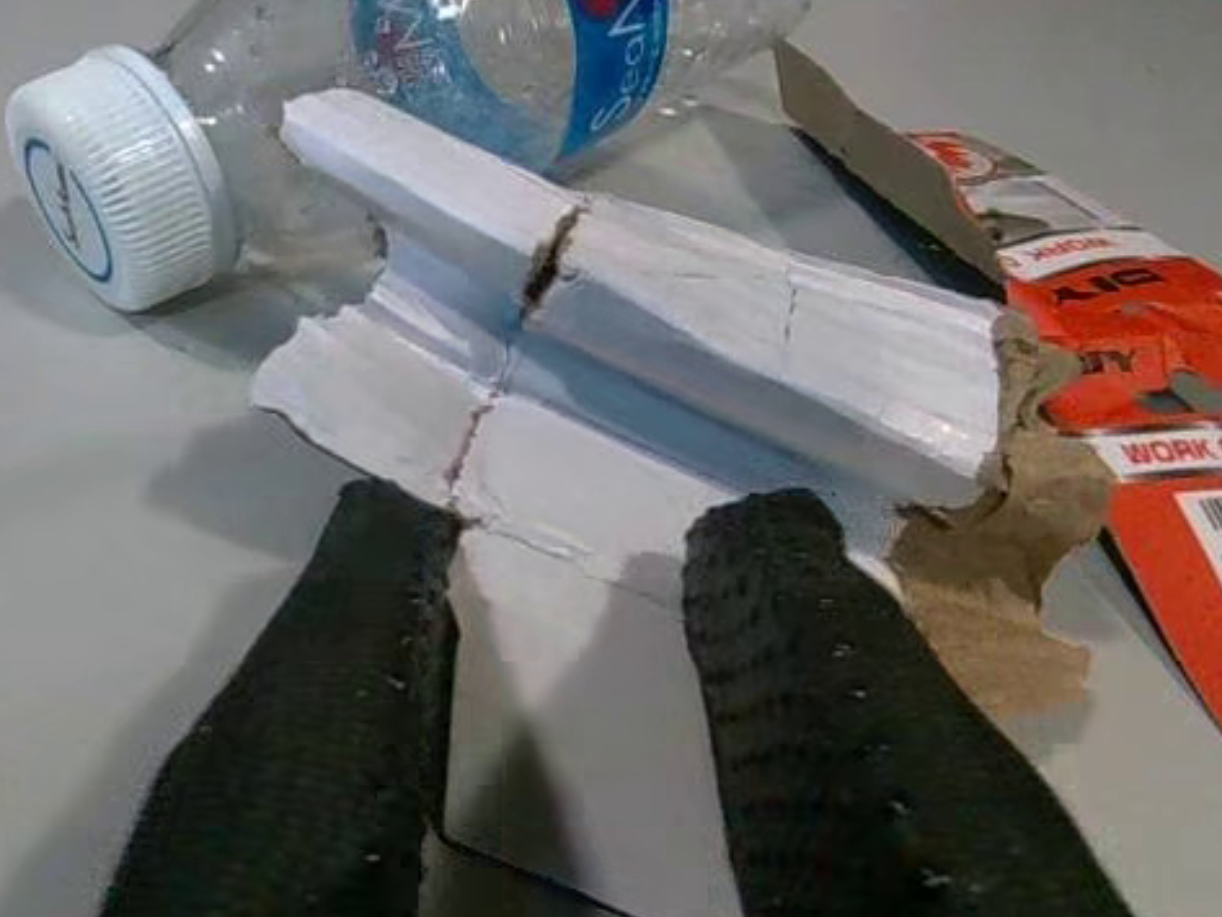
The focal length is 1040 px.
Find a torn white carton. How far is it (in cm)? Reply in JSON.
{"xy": [538, 375], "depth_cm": 13.5}
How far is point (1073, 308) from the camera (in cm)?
17.5
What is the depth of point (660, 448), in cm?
13.3
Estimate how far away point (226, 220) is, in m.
0.129
